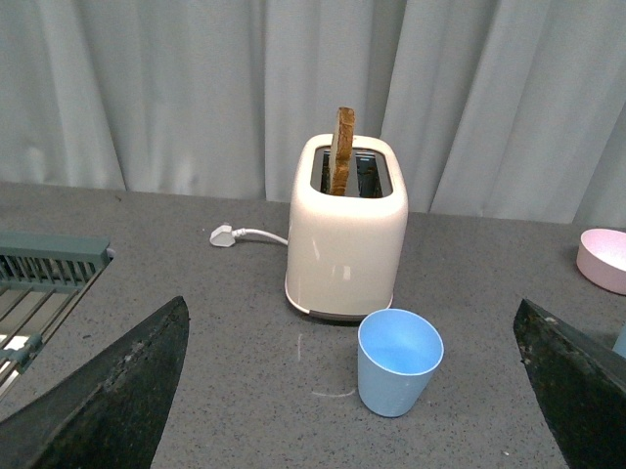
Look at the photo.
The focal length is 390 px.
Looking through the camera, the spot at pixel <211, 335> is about 0.454 m away.
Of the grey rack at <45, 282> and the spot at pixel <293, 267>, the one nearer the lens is the spot at pixel <293, 267>.
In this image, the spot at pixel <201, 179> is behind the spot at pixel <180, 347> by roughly 0.639 m.
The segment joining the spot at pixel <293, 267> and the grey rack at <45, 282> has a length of 0.406 m.
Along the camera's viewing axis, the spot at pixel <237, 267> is 0.563 m out.
